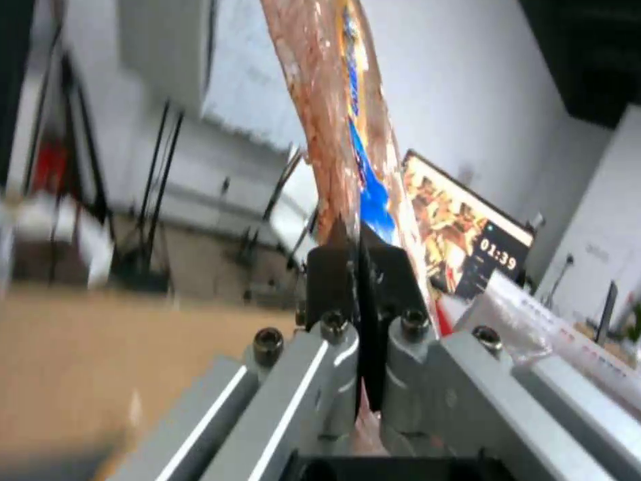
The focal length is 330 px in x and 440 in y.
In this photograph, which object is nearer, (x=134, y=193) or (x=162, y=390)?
(x=162, y=390)

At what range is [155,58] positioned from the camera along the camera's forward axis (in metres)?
1.474

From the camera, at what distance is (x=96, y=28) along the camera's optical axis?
218.5 centimetres

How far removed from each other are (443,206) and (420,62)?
94.92 inches

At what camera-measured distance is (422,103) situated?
3.667 metres

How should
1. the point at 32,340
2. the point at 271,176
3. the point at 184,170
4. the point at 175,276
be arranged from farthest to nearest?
the point at 271,176 > the point at 184,170 > the point at 175,276 > the point at 32,340

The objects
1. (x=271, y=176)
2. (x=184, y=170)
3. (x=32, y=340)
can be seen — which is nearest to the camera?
(x=32, y=340)

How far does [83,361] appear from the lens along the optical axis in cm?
48.4

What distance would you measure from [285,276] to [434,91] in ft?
7.335

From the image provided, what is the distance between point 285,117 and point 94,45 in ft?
4.860

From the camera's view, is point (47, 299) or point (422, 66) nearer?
point (47, 299)

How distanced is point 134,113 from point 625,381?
285.8cm

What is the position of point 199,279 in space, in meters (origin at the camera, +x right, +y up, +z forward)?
(-0.921, -0.223, 2.516)

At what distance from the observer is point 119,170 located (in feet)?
8.371

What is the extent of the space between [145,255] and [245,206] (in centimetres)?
127.6

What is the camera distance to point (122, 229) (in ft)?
8.148

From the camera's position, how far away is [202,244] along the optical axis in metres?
2.981

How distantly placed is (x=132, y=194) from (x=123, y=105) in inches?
20.90

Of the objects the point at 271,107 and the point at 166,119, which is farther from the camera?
the point at 271,107

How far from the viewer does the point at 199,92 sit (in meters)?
1.443

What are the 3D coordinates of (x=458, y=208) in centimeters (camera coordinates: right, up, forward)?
(61.8, 10.7, 146.9)

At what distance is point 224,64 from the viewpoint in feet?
8.497

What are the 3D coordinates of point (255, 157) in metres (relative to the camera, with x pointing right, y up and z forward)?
(-0.628, 0.603, 3.202)
